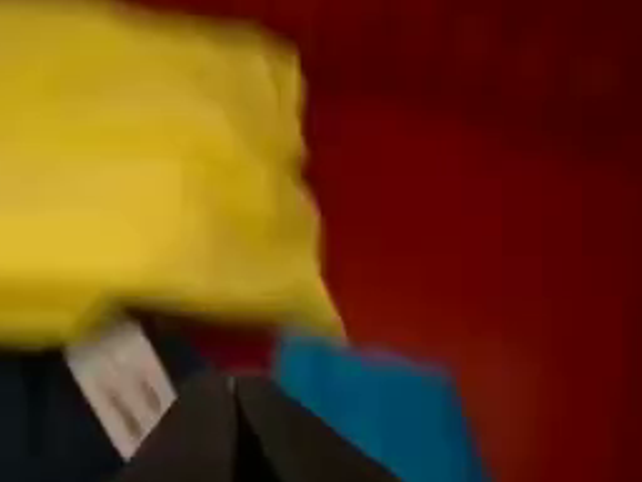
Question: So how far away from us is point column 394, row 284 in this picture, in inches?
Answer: 17.0 in

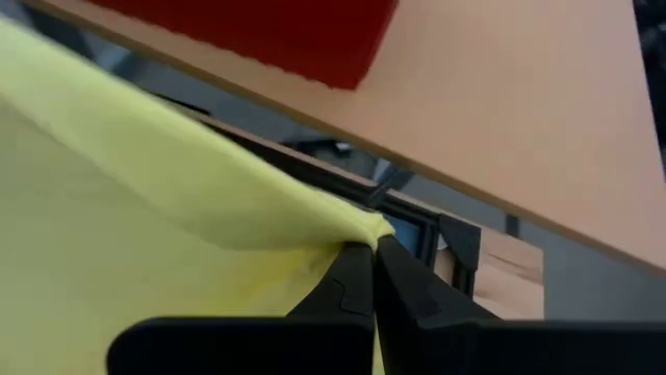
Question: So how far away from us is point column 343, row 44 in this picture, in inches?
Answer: 16.7 in

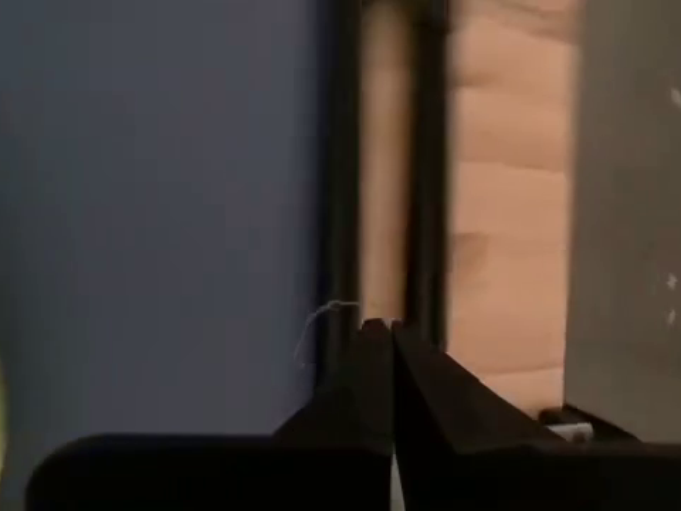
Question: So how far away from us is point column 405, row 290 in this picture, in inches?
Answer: 11.1 in

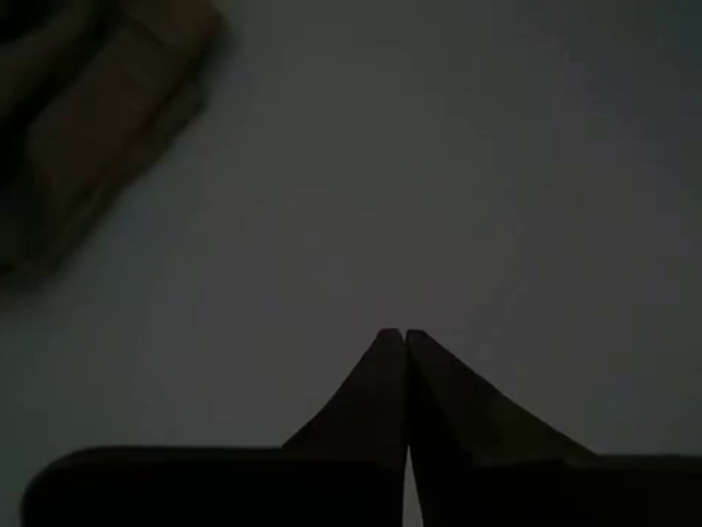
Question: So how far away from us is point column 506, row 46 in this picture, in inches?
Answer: 10.2 in

